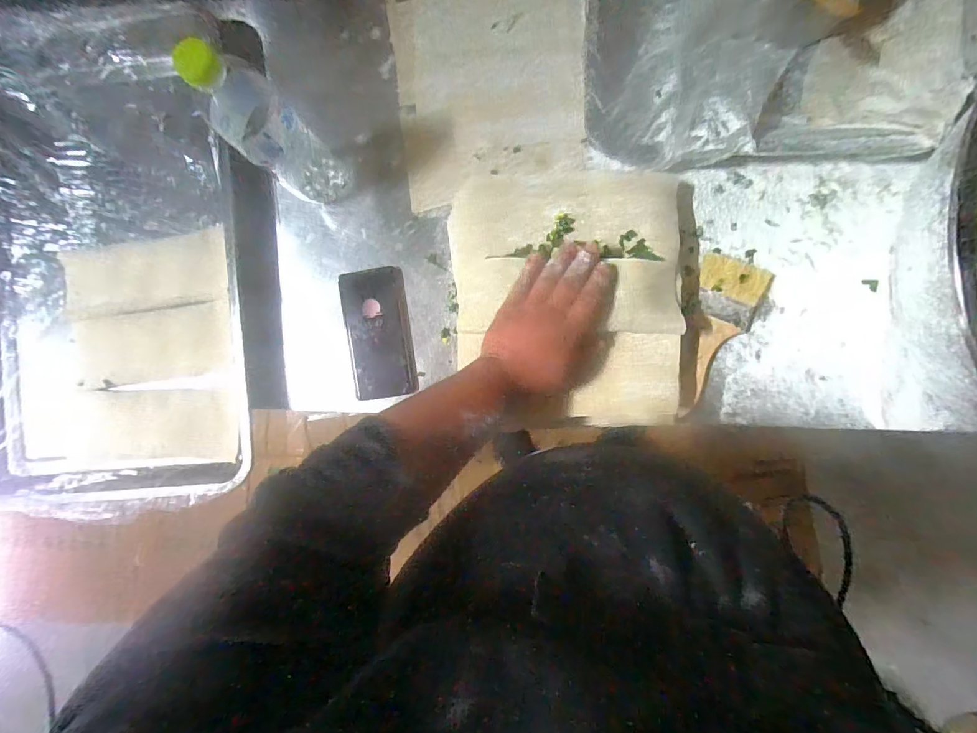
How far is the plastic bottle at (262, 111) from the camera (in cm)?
45.8
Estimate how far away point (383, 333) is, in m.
0.553
